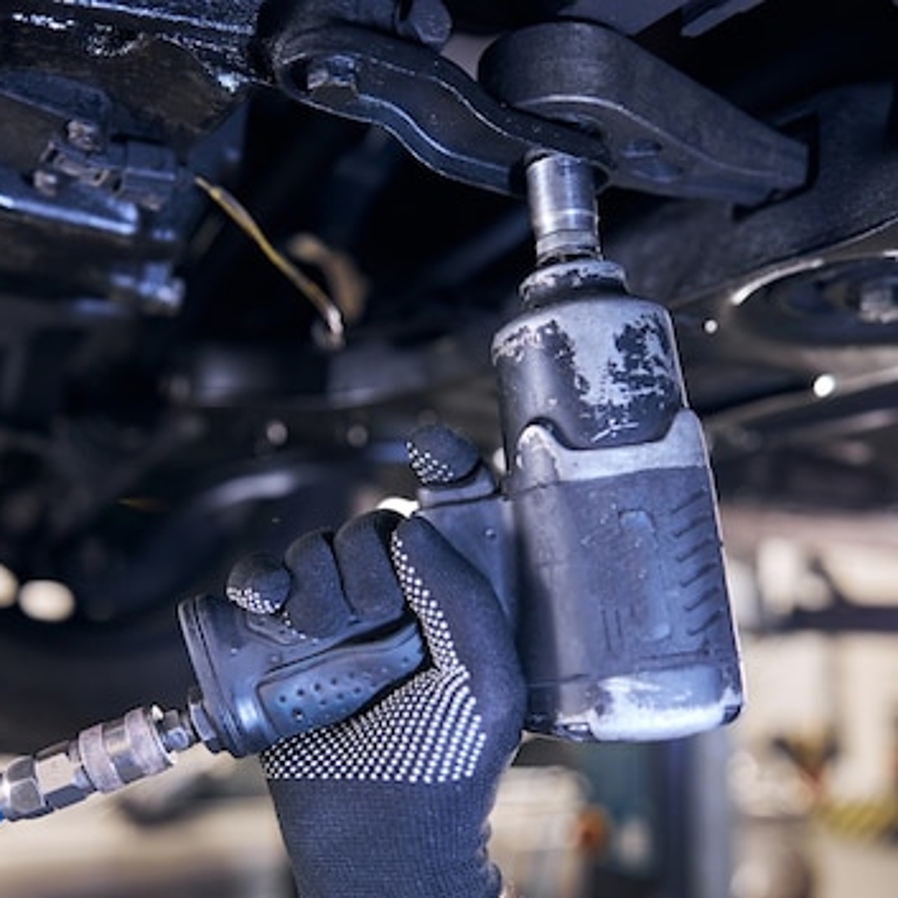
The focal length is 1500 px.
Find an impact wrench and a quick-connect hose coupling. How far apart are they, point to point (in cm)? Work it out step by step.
Impact wrench: pixel (527, 532), depth ~ 56.8 cm
Quick-connect hose coupling: pixel (92, 761), depth ~ 59.7 cm
Gap across the image ~ 19.3 cm
Depth gap = 59.7 - 56.8 = 2.9 cm
Straight-line distance = sqrt(gap across the image**2 + depth gap**2) = sqrt(19.3**2 + 2.9**2) = 19.5 cm
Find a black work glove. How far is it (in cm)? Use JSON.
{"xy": [398, 746], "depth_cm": 59.5}
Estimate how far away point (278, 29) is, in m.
0.536
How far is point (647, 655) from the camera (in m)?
0.537
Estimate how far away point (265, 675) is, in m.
0.584
